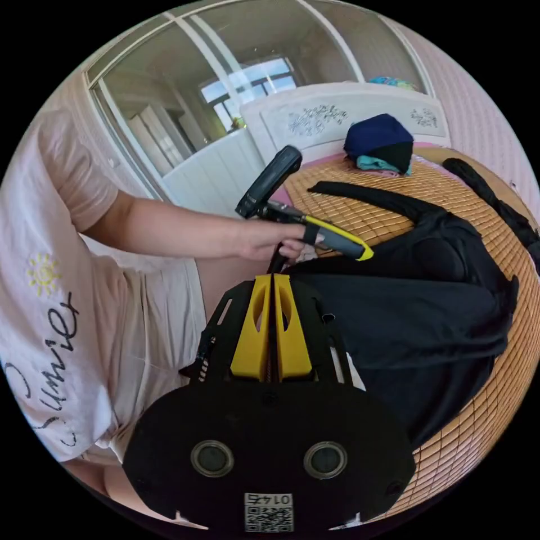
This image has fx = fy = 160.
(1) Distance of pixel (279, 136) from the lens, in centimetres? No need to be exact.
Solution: 83 cm from the camera.
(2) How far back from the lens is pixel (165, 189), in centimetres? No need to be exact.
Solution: 110 cm, roughly.
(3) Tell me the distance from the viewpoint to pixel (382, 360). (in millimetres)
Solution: Around 192 mm.
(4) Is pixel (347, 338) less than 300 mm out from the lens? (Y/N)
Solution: Y
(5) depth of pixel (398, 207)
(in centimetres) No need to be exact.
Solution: It's about 37 cm away.
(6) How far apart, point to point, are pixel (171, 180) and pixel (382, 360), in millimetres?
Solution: Around 1644 mm, point to point.
